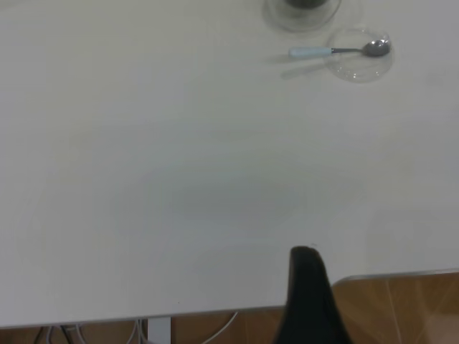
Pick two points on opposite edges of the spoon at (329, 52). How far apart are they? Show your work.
Real span ≈ 13.3 cm
Edges: (290, 56), (390, 47)
Span in the image = √((390 - 290)² + (56 - 47)²) = 100 px
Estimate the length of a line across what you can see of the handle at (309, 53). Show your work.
Real span ≈ 5.7 cm
Edges: (288, 53), (331, 53)
Span in the image = 331 - 288 = 43 px
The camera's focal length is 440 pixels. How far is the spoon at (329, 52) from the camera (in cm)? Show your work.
Depth = focal length × real span / span in the image = 440 × 13.3 / 100 = 58.5 cm
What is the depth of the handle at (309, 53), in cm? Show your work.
Depth = focal length × real span / span in the image = 440 × 5.7 / 43 = 58.3 cm
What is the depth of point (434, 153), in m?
0.523
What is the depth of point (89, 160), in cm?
52.1
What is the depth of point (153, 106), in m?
0.554
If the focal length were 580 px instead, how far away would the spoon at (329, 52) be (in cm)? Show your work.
Depth = focal length × real span / span in the image = 580 × 13.3 / 100 = 77.1 cm
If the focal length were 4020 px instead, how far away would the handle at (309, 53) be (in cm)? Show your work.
Depth = focal length × real span / span in the image = 4020 × 5.7 / 43 = 532.9 cm
